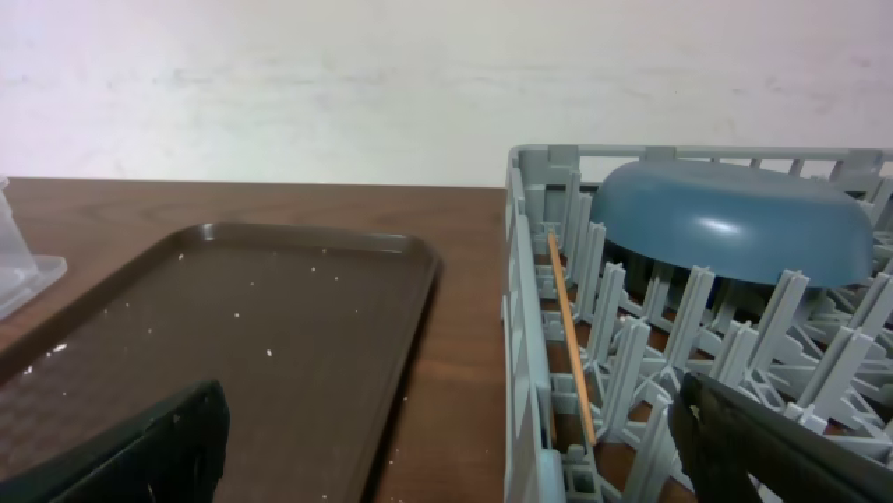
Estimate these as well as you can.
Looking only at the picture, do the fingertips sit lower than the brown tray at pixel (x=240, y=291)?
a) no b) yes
b
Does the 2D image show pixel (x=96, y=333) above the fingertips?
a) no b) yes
b
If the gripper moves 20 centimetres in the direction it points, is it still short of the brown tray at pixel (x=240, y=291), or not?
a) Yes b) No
a
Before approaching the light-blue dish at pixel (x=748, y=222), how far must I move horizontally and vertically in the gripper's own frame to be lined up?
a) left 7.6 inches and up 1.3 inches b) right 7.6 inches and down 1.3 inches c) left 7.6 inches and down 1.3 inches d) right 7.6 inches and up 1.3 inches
b
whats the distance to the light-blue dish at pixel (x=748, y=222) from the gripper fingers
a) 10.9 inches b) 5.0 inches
a
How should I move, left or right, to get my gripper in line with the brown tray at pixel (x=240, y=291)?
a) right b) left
b
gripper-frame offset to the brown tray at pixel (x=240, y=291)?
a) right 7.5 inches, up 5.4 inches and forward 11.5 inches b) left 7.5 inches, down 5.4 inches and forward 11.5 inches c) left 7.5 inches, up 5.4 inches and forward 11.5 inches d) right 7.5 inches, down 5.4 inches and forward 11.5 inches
b
